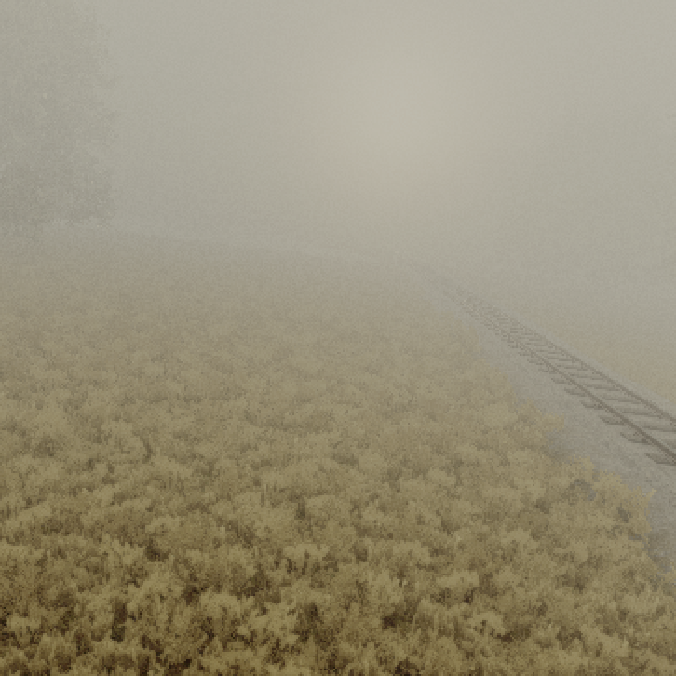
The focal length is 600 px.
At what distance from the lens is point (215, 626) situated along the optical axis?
6756 millimetres

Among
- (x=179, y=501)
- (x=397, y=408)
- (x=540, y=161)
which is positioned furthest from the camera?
(x=540, y=161)

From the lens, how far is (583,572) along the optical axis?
30.1ft

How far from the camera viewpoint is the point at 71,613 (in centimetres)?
679

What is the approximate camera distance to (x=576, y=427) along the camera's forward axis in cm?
1535

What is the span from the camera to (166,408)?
12.8m

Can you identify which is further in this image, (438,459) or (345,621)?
(438,459)

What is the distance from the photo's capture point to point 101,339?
17748 mm

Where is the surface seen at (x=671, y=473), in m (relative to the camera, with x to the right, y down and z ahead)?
(6.73, 2.78, 12.62)

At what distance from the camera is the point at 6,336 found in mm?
15417

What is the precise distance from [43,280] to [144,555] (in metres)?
21.7

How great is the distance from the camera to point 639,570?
9272 millimetres

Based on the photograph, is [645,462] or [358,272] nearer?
[645,462]

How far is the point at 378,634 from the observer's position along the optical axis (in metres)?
7.03

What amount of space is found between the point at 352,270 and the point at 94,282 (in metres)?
24.1

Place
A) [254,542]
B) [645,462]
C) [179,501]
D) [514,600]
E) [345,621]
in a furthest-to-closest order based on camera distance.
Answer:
[645,462], [179,501], [254,542], [514,600], [345,621]

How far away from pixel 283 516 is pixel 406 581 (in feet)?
7.03

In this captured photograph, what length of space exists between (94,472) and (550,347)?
795 inches

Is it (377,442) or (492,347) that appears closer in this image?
(377,442)

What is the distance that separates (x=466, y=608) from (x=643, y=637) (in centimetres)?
218
